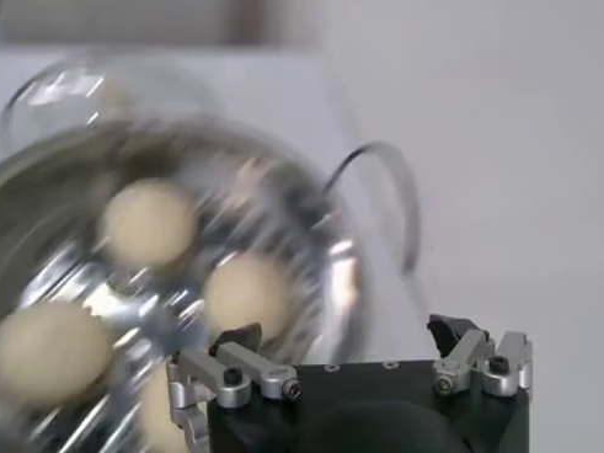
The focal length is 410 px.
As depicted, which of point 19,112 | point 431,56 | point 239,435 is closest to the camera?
point 239,435

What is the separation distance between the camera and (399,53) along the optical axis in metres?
0.530

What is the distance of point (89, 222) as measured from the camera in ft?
1.196

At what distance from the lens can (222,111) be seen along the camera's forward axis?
666 mm

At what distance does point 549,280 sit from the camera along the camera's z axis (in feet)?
1.135

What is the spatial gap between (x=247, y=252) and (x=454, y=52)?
304 millimetres

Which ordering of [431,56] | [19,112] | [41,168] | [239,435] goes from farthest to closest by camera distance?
[19,112] > [431,56] > [41,168] > [239,435]

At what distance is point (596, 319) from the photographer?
30.6 centimetres

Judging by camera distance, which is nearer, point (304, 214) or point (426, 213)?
point (304, 214)

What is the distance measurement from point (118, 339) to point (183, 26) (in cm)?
75.3

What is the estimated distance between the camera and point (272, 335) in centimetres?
33.0

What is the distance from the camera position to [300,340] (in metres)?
0.342

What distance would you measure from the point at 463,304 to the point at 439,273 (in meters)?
0.052

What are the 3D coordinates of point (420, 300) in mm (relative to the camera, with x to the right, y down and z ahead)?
(168, 105, 564)

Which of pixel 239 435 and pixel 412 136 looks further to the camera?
pixel 412 136

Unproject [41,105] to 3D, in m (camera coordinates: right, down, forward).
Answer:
(-0.378, -0.176, 0.610)

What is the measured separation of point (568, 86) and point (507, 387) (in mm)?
269

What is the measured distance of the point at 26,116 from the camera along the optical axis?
0.596 metres

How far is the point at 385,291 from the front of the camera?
0.576 meters

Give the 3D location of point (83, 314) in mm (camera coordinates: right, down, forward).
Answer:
(-162, 65, 308)

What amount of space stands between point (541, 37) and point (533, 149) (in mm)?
91

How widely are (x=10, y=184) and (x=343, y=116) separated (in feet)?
1.698

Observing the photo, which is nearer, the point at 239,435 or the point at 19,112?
the point at 239,435
